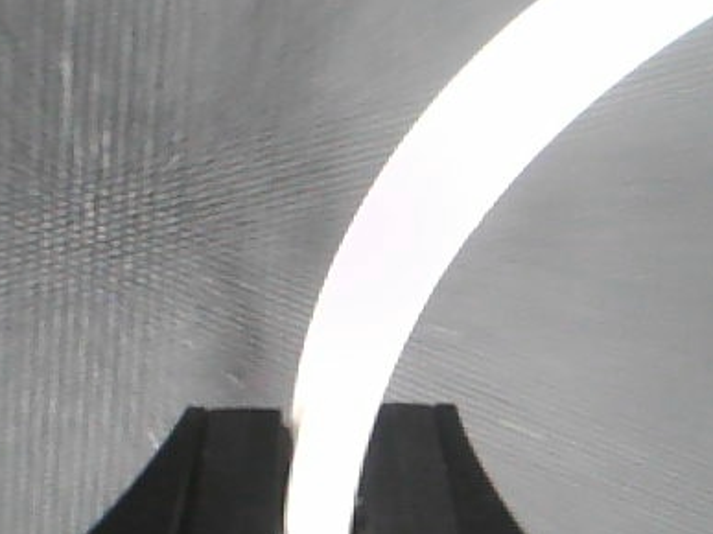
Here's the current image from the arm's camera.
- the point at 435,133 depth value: 10.0 cm
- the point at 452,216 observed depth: 9.9 cm
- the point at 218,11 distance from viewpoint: 14.6 cm
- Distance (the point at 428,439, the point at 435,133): 3.4 cm
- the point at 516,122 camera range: 9.8 cm
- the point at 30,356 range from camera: 15.4 cm
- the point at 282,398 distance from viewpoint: 16.6 cm
